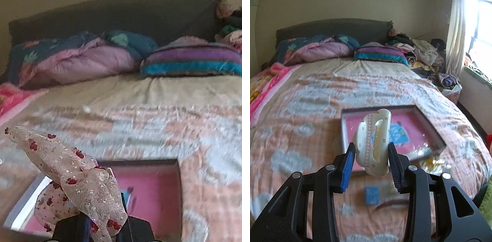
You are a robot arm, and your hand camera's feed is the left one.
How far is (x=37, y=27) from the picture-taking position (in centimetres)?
225.7

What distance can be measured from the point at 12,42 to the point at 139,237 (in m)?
2.71

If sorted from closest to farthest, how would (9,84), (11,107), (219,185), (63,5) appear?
(219,185)
(11,107)
(9,84)
(63,5)

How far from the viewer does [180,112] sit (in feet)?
2.68

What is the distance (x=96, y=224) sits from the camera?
9.4cm

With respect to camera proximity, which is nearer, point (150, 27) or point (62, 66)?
point (62, 66)

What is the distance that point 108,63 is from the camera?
1.47 m

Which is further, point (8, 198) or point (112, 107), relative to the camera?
point (112, 107)

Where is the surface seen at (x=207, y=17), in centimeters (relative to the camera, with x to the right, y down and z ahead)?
(77.6, -92.8, 188.9)

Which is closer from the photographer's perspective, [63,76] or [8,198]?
[8,198]

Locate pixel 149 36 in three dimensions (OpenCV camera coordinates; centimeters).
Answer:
(26.5, -75.4, 203.9)

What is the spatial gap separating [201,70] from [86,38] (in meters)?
0.81

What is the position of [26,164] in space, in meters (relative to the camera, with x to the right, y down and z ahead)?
(-0.259, 0.118, 0.615)

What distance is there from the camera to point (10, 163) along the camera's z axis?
0.64 metres

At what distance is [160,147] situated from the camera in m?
0.62

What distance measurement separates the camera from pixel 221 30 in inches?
67.62

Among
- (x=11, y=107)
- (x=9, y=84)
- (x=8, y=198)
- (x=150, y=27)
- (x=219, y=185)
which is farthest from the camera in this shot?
(x=150, y=27)

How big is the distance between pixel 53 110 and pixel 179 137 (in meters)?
0.57

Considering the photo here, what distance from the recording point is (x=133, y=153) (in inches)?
23.99

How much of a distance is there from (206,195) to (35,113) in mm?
837

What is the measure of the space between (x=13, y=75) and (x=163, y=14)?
1.37 meters

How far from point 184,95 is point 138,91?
0.23 meters

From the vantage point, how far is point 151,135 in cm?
69.4
